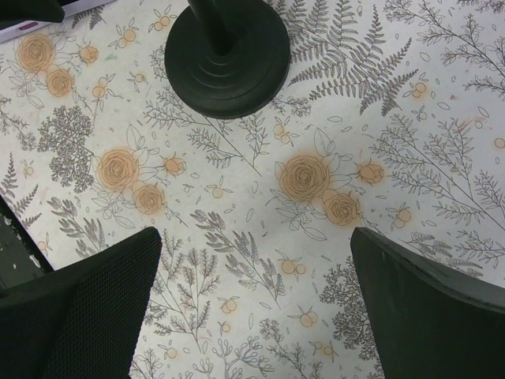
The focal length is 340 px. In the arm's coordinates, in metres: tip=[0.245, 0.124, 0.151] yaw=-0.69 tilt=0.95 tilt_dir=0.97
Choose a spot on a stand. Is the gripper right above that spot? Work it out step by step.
Stand: at (228, 43)
Where the gripper would land: (279, 226)
Offset right in the picture ≈ -0.039 m
Offset up in the picture ≈ 0.152 m
Picture right, in the arm's axes = (cos(yaw), sin(yaw)) = (cos(-0.69), sin(-0.69)) = (0.771, -0.637)
Picture up, in the arm's axes = (-sin(yaw), cos(yaw)) = (0.637, 0.771)
Move = offset right × picture right + offset up × picture up = -0.039 × (0.771, -0.637) + 0.152 × (0.637, 0.771) = (0.067, 0.142) m
Target = tip + move = (0.245, 0.124) + (0.067, 0.142) = (0.312, 0.266) m
Length of the move = √(0.067² + 0.142²) = 0.157 m
Lined up (within 0.02 m)? 0.157 ≥ 0.02, so no
